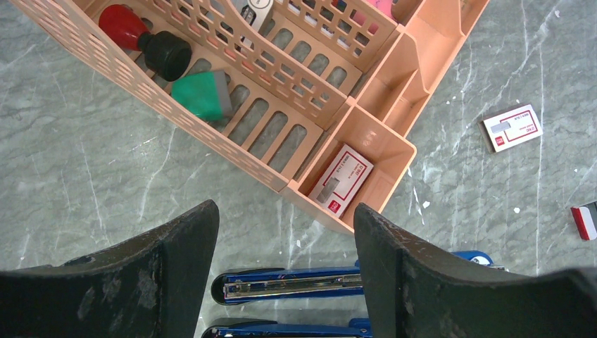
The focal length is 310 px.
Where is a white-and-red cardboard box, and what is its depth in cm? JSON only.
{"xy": [341, 181], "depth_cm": 29.9}
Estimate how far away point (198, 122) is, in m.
0.215
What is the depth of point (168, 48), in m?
0.264
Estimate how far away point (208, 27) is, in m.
0.284
